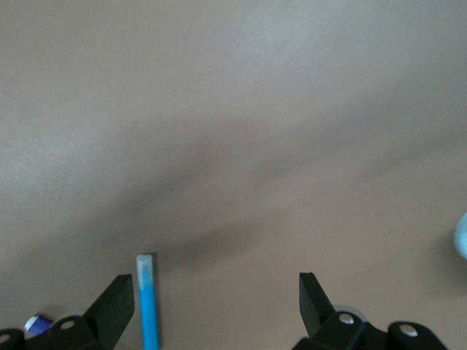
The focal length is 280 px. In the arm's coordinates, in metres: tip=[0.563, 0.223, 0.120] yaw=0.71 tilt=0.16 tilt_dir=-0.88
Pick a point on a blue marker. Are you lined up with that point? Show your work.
Blue marker: pixel (144, 259)
Spot straight below the gripper: (223, 201)
Offset right in the image ≈ -0.085 m
Offset up in the image ≈ -0.065 m
Image right, in the arm's axes = (cos(yaw), sin(yaw)) = (cos(0.71), sin(0.71)) = (0.758, 0.652)
Image up, in the arm's axes = (-sin(yaw), cos(yaw)) = (-0.652, 0.758)
Move = offset right · image right + offset up · image up = -0.085 · (0.758, 0.652) + (-0.065) · (-0.652, 0.758) = (-0.022, -0.105) m
Target = tip + move = (0.563, 0.223) + (-0.022, -0.105) = (0.541, 0.118) m
Length of the move = √((-0.022)² + (-0.105)²) = 0.107 m
Lined up (within 0.02 m)? 0.107 ≥ 0.02, so no
